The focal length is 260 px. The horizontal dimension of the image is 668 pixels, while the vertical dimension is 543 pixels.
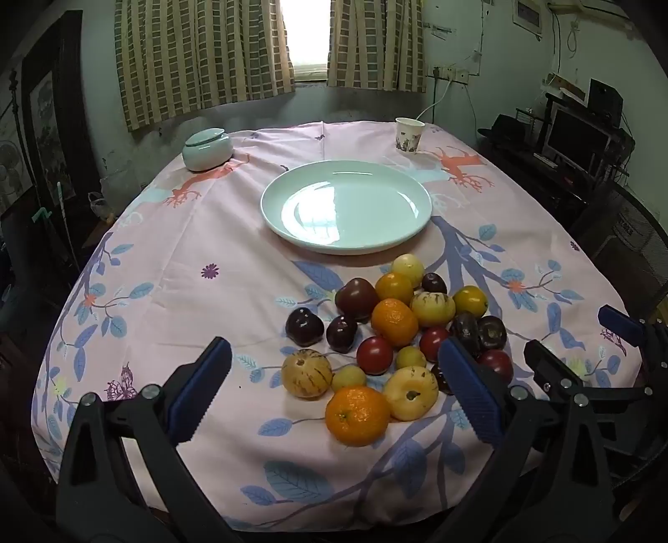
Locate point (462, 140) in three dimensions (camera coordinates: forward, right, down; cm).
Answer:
(122.5, 74.6, -72.4)

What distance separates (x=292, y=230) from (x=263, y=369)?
19.7 centimetres

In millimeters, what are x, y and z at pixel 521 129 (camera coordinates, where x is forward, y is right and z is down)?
(932, 985, -709)

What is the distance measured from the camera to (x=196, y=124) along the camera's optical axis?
41.22 inches

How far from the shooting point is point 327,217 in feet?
1.222

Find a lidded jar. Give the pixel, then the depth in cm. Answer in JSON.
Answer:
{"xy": [207, 149], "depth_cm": 52.4}

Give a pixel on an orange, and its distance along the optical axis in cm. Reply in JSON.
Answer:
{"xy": [357, 415], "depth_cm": 14.8}

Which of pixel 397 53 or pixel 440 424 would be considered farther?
pixel 397 53

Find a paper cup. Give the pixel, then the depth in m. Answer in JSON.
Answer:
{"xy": [409, 134], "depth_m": 0.532}

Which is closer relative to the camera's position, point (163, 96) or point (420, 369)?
point (420, 369)

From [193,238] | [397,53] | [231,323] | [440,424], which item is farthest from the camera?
[397,53]

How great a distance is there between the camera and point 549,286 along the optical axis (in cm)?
26.0

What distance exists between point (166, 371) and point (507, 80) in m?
1.826

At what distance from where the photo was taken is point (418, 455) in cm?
13.7

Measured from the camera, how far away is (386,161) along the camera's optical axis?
21.21 inches

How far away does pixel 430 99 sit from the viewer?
1075mm

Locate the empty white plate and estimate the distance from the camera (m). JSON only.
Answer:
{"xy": [346, 206], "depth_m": 0.394}

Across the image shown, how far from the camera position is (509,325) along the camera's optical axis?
0.232 meters

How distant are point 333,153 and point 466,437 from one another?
23.53 inches

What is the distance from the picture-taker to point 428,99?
42.29 inches

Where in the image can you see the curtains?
(200, 54)

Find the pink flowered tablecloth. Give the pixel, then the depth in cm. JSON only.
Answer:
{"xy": [200, 300], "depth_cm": 27.1}

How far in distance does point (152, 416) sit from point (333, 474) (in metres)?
0.142
